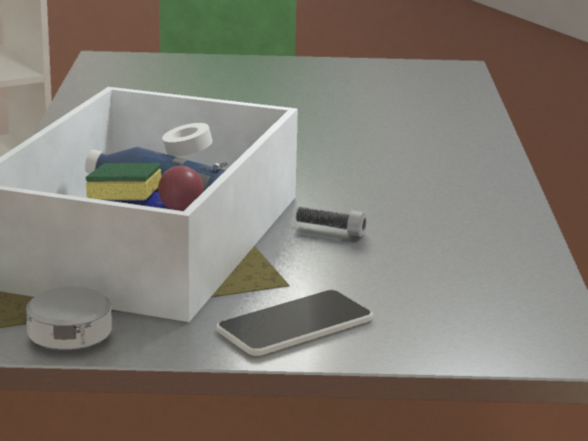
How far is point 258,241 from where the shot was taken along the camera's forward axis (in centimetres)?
161.1

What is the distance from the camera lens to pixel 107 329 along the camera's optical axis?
4.454 feet

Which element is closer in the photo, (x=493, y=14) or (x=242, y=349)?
(x=242, y=349)

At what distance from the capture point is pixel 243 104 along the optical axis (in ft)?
5.608

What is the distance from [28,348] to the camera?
4.416 ft

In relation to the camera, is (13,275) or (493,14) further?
(493,14)

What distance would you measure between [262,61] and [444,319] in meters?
1.013

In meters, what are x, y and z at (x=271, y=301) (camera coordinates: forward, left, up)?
(1.458, 0.024, -0.088)

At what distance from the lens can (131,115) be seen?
1759 mm

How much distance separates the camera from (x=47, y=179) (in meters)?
1.608

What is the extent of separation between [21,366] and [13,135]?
1.904 meters

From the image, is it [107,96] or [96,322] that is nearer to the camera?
[96,322]

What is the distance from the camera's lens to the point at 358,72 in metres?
2.293

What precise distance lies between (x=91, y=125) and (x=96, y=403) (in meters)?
0.905

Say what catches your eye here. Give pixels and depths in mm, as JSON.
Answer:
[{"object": "sponge", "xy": [123, 181], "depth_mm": 1469}, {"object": "phone", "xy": [293, 322], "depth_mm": 1394}]

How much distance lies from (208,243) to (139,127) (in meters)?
0.380

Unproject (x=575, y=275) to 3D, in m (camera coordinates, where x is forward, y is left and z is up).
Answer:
(1.542, -0.323, -0.063)

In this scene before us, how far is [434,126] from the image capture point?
2.031 m
